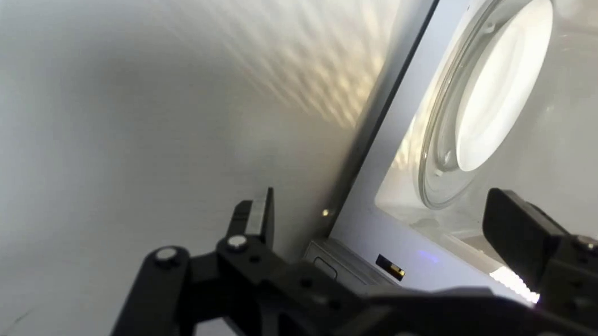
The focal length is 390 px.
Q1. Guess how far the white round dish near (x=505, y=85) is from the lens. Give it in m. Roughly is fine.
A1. 0.45 m

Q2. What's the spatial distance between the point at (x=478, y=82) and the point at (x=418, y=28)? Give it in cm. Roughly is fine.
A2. 7 cm

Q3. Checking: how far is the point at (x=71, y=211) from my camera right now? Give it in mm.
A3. 211 mm

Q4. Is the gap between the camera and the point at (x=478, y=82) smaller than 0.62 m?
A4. Yes

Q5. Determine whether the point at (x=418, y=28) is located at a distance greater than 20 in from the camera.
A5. No

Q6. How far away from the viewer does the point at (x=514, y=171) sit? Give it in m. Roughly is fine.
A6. 0.55 m

